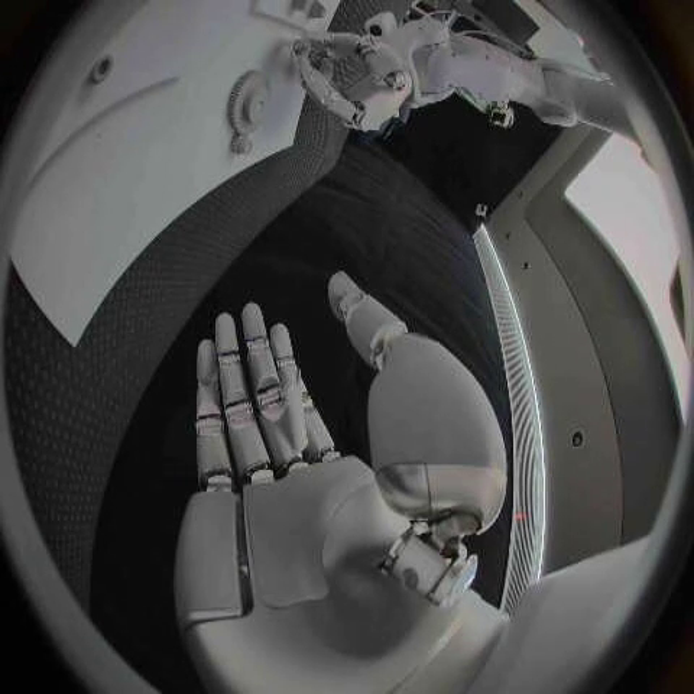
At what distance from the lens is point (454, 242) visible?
143.1cm

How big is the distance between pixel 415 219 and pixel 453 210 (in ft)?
3.223

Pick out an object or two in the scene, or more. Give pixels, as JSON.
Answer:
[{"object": "board", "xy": [116, 190]}]

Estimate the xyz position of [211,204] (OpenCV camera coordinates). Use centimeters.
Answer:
(-15.7, -13.8, 18.4)

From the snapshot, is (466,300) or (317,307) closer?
(317,307)

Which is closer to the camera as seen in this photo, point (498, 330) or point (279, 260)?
point (279, 260)

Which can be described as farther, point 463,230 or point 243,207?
point 463,230

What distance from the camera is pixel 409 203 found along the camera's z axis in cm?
122.7

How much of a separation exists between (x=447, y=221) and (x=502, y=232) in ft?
2.686

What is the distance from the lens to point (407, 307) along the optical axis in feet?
2.929

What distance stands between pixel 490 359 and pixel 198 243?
166.8cm

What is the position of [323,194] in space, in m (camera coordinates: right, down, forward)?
(-0.088, -0.599, 0.855)

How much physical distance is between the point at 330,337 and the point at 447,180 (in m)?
1.899

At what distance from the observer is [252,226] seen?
0.298m

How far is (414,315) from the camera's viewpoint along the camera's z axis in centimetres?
90.1

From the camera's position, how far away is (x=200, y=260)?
0.691 ft

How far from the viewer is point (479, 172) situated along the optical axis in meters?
1.383

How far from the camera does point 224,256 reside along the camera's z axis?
0.858 ft
